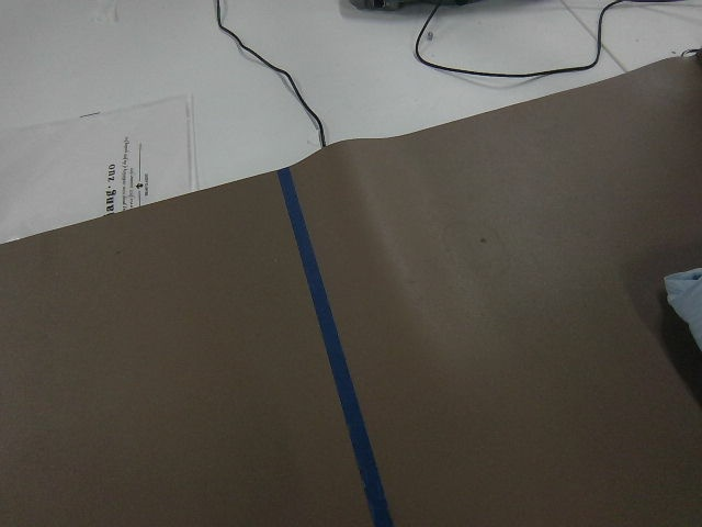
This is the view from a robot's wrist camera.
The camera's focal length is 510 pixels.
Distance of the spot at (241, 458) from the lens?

Close to 29.4 cm.

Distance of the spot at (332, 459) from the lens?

Close to 28.9 cm.

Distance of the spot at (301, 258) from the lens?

Close to 36.2 cm.

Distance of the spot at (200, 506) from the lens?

Close to 28.2 cm.

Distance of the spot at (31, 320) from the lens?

Close to 35.5 cm.

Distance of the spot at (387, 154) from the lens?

Close to 40.4 cm.

